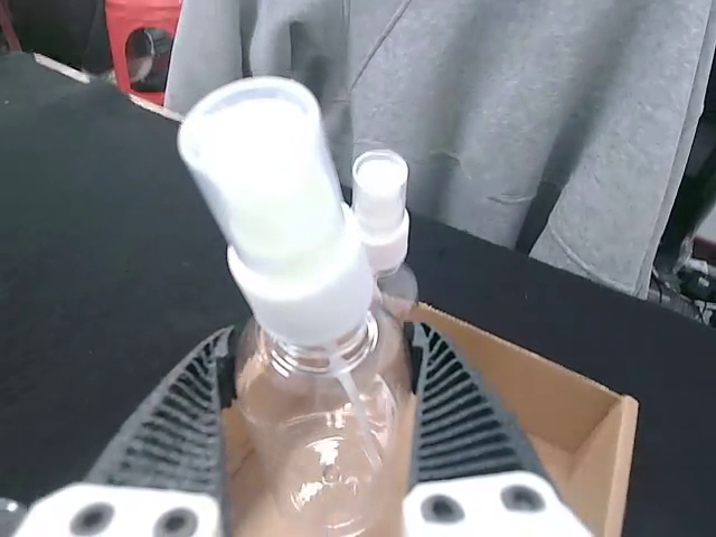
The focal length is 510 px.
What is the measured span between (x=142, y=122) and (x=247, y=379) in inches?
16.16

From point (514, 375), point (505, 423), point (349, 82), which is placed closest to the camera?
point (505, 423)

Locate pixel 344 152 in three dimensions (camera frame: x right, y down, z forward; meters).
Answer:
(-0.009, -0.128, 0.595)

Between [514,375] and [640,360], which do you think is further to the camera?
[640,360]

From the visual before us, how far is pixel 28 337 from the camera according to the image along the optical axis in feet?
0.945

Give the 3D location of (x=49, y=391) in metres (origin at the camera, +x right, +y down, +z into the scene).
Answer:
(-0.156, 0.067, 0.264)

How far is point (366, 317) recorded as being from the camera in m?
0.106

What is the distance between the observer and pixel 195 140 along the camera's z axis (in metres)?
0.071

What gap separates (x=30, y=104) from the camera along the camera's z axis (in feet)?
1.550

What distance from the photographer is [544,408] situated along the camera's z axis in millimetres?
250

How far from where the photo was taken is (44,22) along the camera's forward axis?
1.087m

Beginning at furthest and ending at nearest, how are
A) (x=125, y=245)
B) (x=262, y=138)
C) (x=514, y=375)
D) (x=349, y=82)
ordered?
(x=349, y=82) → (x=125, y=245) → (x=514, y=375) → (x=262, y=138)

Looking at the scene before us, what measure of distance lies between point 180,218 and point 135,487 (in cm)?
31.0

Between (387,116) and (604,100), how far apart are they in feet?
0.644

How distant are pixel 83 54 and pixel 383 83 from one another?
95.6cm

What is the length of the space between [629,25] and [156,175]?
1.284 feet

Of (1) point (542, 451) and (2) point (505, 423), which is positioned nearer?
(2) point (505, 423)

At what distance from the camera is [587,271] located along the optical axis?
0.448 metres

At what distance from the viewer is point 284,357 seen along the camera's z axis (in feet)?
0.354

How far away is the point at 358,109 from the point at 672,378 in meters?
0.381

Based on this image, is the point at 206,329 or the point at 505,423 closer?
the point at 505,423

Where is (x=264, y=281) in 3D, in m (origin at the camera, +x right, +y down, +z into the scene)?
(-0.015, 0.003, 0.085)

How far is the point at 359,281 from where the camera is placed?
3.68 inches
